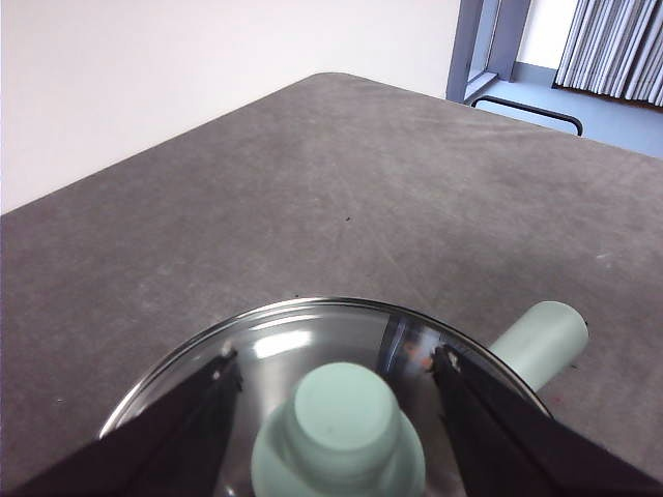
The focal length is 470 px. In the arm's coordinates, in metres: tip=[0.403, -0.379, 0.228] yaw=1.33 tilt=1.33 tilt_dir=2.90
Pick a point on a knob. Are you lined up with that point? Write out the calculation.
Knob: pixel (341, 422)
Going straight down, the gripper lands at: (339, 357)
Error right in the picture ≈ 0.000 m
Error up in the picture ≈ -0.021 m
Picture right, in the arm's axes = (cos(yaw), sin(yaw)) = (cos(1.33), sin(1.33)) = (0.238, 0.971)
Picture up, in the arm's axes = (-sin(yaw), cos(yaw)) = (-0.971, 0.238)
Move = error right * picture right + error up * picture up = 0.000 * (0.238, 0.971) + (-0.021) * (-0.971, 0.238) = (0.020, -0.005) m
Target = tip + move = (0.403, -0.379) + (0.020, -0.005) = (0.423, -0.384) m
Distance to move = sqrt(0.020^2 + (-0.005)^2) = 0.021 m
Lined up (within 0.02 m)? 0.021 >= 0.02, so no
